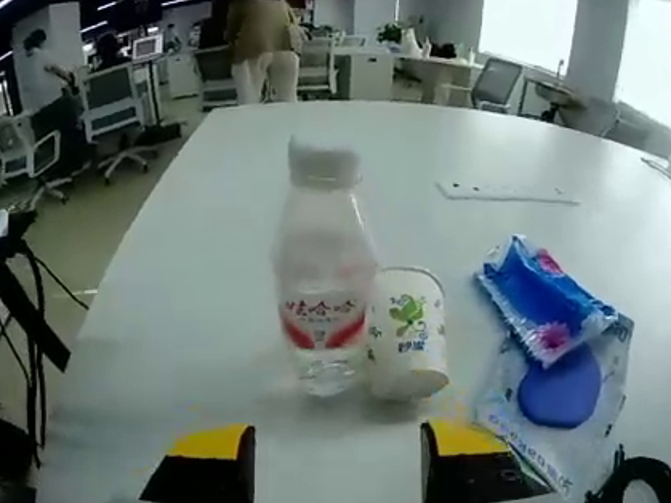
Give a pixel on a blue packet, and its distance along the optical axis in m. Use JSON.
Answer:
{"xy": [545, 300], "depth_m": 0.259}

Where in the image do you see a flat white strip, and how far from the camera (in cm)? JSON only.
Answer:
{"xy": [508, 191], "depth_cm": 50.2}

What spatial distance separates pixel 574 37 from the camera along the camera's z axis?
2.030 meters

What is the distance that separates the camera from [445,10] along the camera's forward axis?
13.700ft

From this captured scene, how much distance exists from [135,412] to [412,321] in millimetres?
216

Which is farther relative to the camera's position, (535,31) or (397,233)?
(535,31)

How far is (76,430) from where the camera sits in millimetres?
179

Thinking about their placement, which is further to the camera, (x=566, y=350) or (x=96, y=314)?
(x=96, y=314)

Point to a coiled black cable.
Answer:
(636, 498)

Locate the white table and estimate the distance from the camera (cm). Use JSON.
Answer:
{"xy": [298, 172], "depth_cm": 13.5}

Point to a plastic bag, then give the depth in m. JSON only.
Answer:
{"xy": [558, 396], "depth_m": 0.205}

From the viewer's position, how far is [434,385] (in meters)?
0.203

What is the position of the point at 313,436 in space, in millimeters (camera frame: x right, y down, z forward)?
(-15, 123, 201)

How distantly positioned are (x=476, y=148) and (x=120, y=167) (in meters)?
2.974

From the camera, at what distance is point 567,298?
23.6 centimetres

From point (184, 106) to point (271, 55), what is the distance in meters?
2.881

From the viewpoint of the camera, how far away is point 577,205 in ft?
1.613

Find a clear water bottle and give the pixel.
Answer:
[324, 292]

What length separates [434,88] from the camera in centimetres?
322.7

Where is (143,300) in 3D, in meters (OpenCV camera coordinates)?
(-0.191, 0.045, 0.294)

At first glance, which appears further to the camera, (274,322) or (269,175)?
(269,175)

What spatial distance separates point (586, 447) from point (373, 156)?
20.90 inches

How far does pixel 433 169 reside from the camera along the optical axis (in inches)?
21.59
